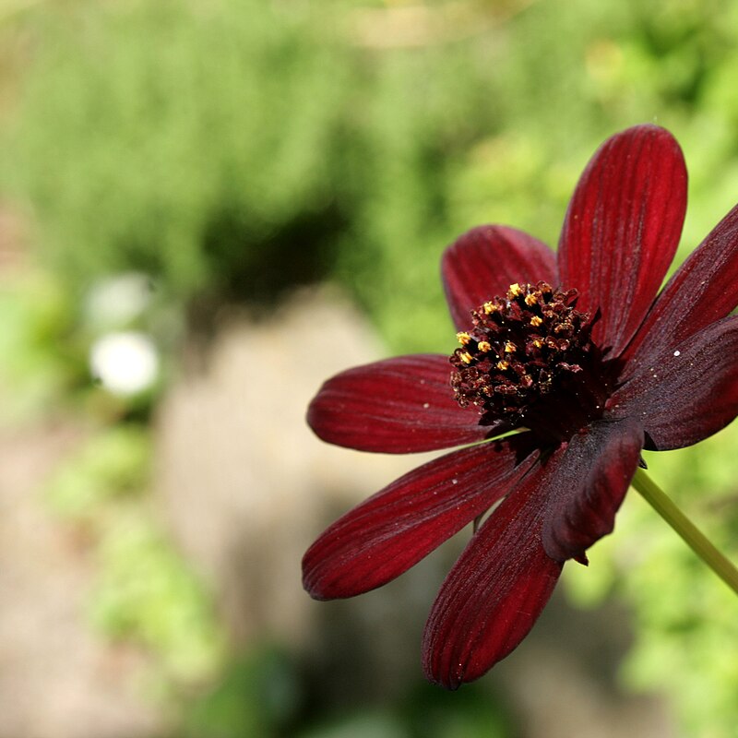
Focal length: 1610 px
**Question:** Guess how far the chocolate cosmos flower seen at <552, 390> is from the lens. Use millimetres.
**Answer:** 108 millimetres

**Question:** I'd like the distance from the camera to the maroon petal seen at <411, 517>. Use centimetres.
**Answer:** 10.4 centimetres

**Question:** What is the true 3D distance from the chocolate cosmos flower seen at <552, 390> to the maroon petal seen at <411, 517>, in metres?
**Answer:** 0.013 metres

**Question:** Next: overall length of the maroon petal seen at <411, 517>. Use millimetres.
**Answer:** 17 millimetres

